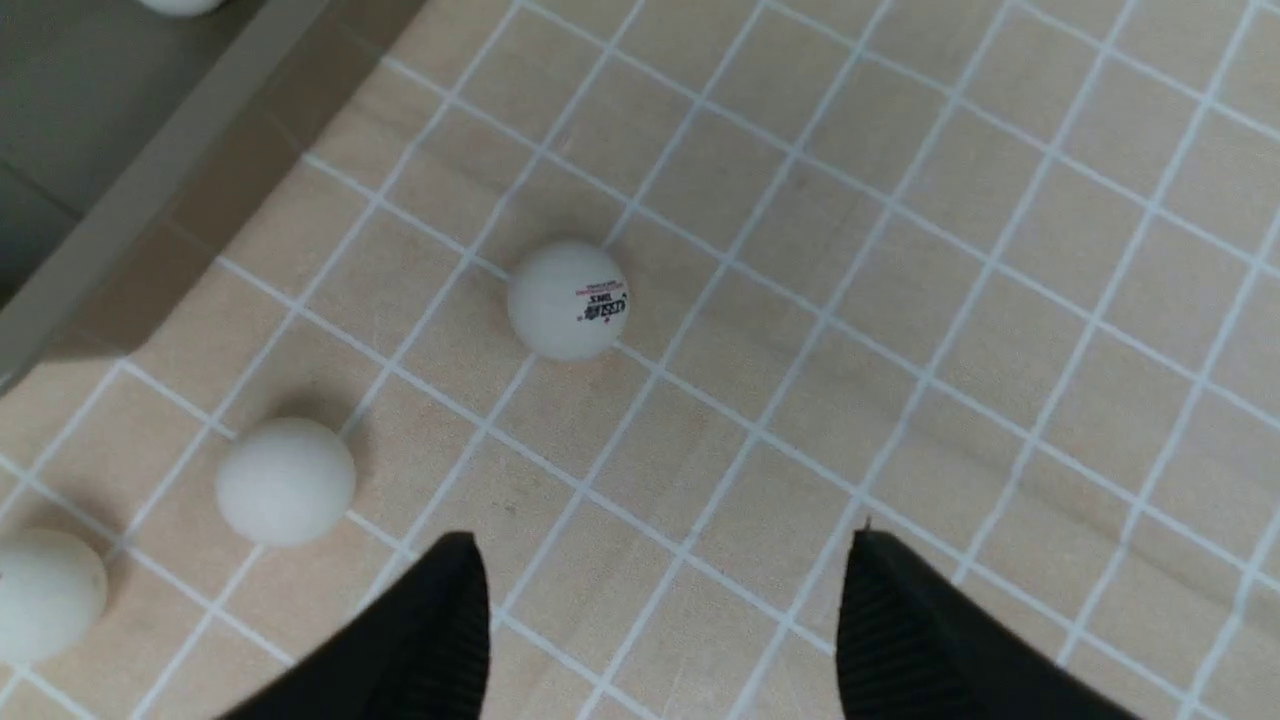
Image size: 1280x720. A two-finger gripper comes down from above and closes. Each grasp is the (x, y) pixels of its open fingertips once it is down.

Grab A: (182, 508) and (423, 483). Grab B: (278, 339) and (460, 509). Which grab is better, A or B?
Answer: A

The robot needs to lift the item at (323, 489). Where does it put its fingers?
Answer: [[268, 577], [335, 395]]

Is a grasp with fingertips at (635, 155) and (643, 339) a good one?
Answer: No

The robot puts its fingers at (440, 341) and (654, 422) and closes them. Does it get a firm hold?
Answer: No

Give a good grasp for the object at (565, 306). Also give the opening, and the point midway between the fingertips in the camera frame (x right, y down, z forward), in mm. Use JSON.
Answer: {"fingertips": [[484, 339], [659, 291]], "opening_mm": 61, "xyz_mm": [-24, -19, 305]}

